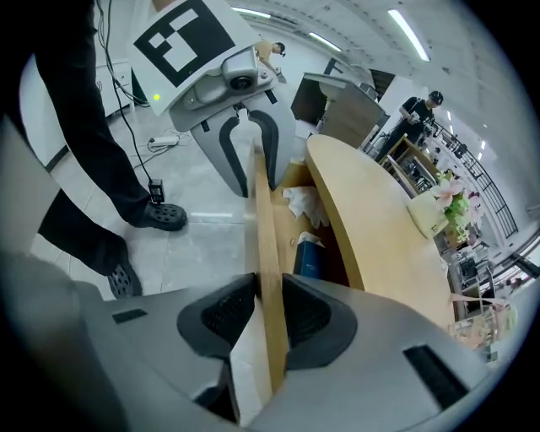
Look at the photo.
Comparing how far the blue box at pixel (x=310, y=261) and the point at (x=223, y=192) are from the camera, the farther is the point at (x=223, y=192).
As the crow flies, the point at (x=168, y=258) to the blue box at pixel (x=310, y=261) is 53 cm.
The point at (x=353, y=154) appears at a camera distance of 29 cm.
